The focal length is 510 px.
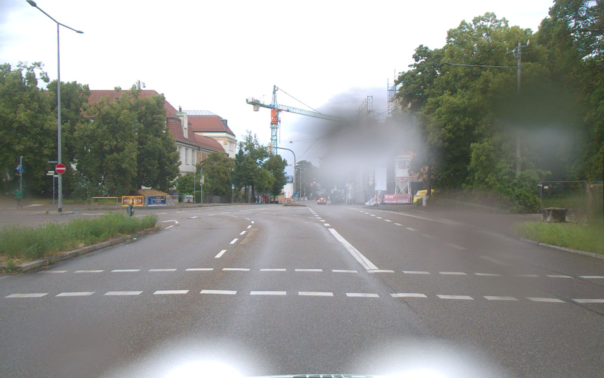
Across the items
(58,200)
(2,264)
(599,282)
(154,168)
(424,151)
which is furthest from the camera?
(154,168)

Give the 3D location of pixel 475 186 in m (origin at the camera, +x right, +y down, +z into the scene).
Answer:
(12.35, -0.01, 37.12)

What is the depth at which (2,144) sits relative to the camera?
50.8 meters

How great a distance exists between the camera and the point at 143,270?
9701 millimetres

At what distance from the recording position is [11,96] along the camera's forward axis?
161ft

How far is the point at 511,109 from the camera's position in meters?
37.9

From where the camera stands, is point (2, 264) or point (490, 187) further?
point (490, 187)

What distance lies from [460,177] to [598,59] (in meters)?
25.1

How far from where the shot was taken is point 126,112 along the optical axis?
164 feet

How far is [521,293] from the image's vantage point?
786cm

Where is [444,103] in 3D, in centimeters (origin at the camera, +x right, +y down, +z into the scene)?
(1021, -585, 3768)

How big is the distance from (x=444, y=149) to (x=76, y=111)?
141 feet

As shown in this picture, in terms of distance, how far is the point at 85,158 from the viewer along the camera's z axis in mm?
57446

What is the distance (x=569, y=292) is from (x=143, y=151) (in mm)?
55001

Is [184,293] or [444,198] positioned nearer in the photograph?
[184,293]

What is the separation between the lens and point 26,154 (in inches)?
1893

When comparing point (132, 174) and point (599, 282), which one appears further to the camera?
point (132, 174)

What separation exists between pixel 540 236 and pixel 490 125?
21690 millimetres

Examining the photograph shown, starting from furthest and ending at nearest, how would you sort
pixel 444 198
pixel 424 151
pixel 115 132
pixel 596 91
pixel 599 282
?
pixel 115 132
pixel 444 198
pixel 424 151
pixel 596 91
pixel 599 282

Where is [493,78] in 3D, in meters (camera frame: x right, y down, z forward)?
(14.29, -7.83, 38.88)

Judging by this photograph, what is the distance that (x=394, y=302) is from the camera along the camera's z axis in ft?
23.8

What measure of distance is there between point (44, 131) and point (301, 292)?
49449 millimetres

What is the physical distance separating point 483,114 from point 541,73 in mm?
5306
